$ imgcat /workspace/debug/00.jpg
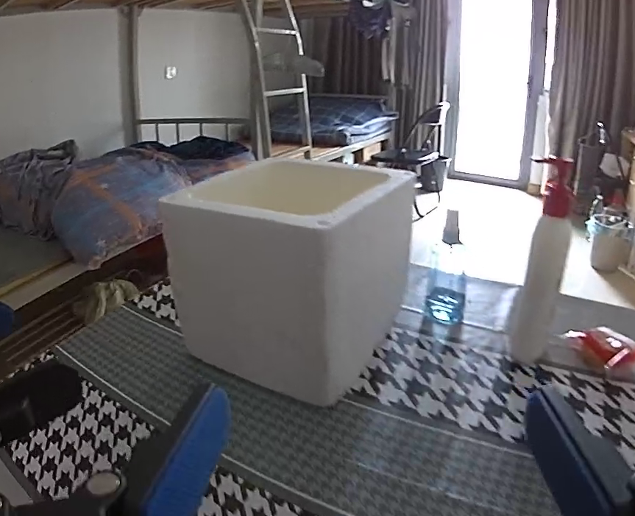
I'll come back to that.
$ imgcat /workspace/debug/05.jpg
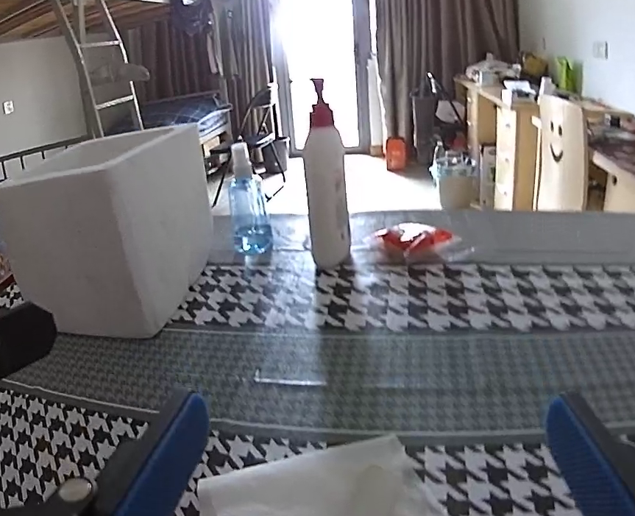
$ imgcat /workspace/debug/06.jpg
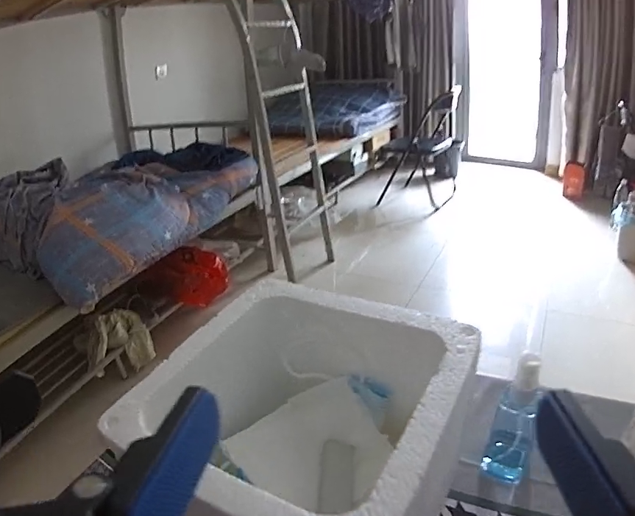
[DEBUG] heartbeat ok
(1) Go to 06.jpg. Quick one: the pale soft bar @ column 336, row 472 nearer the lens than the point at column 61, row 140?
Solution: Yes
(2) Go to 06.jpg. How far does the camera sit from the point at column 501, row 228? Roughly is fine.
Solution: 251 cm
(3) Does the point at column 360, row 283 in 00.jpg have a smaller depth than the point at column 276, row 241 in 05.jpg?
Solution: Yes
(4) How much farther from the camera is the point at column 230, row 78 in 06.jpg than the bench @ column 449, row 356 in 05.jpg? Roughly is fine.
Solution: 278 cm
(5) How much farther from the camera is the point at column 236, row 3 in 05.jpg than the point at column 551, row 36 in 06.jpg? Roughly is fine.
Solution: 51 cm
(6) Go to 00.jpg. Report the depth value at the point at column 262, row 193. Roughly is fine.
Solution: 47 cm
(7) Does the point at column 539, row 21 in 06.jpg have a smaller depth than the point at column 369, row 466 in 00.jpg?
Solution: No
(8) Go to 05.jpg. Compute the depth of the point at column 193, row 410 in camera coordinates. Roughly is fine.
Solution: 10 cm
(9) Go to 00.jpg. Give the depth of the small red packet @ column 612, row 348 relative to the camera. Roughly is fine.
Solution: 37 cm
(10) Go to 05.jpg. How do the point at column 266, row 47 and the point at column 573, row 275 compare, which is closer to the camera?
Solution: The point at column 573, row 275
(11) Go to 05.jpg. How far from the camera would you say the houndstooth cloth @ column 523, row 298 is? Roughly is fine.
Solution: 38 cm
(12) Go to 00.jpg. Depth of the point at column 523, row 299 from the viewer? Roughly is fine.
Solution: 38 cm
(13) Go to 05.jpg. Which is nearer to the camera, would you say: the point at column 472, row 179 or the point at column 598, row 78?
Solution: The point at column 598, row 78
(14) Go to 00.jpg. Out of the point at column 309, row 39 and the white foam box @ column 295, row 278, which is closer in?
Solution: The white foam box @ column 295, row 278
